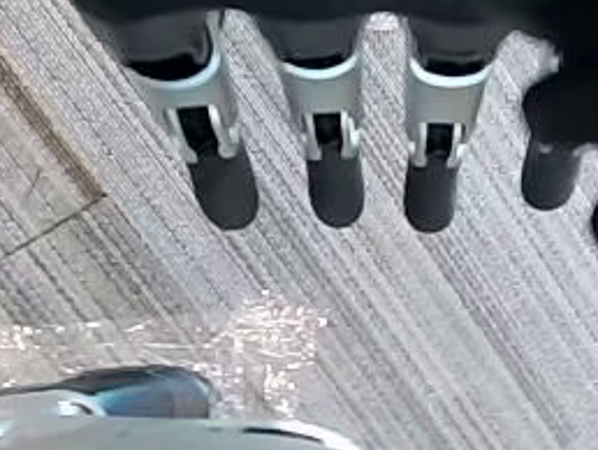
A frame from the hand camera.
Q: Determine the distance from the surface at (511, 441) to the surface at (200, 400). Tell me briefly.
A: Roughly 27.8 cm.
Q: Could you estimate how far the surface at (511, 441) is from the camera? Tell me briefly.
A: Maybe 60.7 cm.
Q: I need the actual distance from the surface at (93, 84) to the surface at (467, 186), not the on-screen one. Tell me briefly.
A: Somewhere around 31.4 cm.
